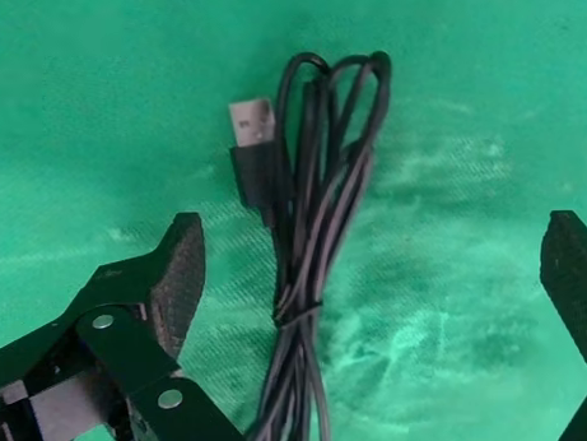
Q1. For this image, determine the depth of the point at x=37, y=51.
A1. It's 14.8 cm away.

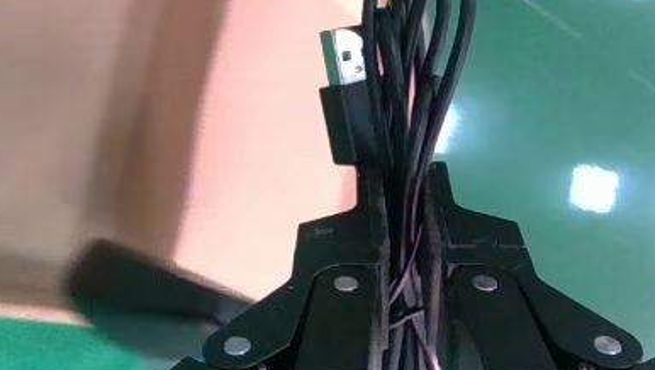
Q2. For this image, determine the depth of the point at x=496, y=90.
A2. It's 159.5 cm away.

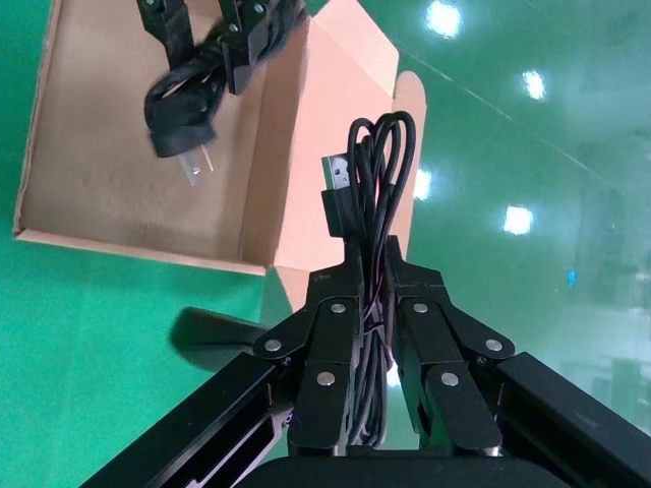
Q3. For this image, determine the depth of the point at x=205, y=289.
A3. It's 39.8 cm away.

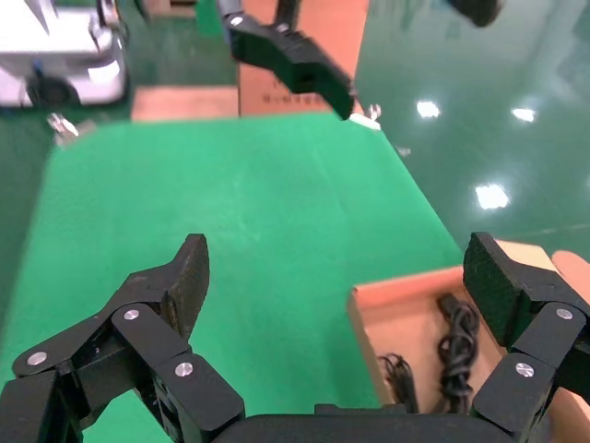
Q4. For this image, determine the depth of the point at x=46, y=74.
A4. It's 179.1 cm away.

